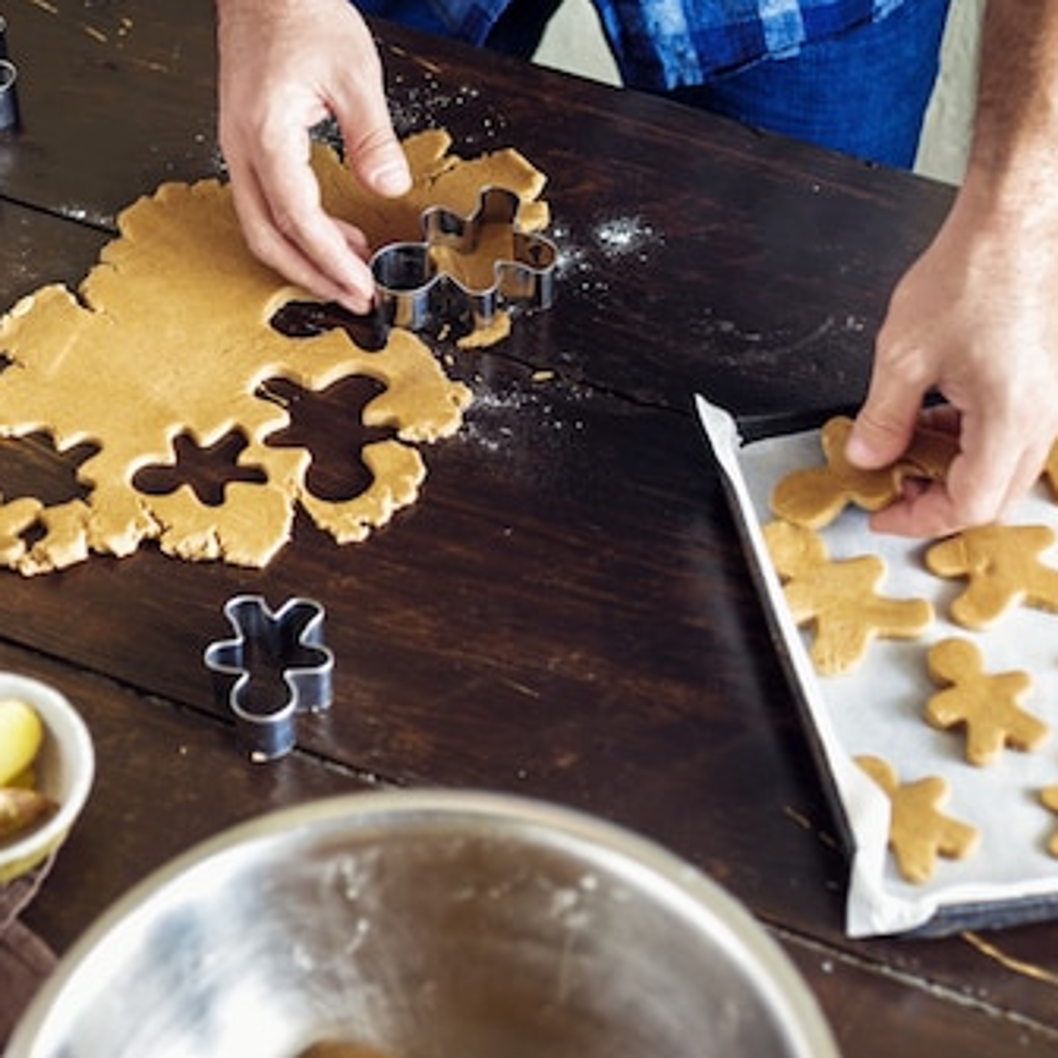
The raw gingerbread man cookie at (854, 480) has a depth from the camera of 1.41 m.
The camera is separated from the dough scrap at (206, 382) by 1.48 m.
